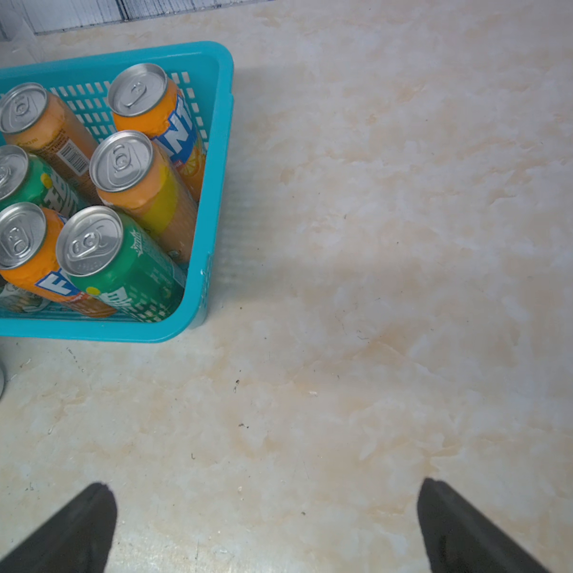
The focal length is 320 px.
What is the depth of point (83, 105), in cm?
35.3
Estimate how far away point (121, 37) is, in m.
0.470
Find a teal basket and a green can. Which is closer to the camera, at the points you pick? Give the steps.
Teal basket: at (196, 64), depth ~ 29.5 cm
Green can: at (113, 261), depth ~ 22.6 cm
Comparison: 22.6 < 29.5
Closer: green can
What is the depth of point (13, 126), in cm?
28.4
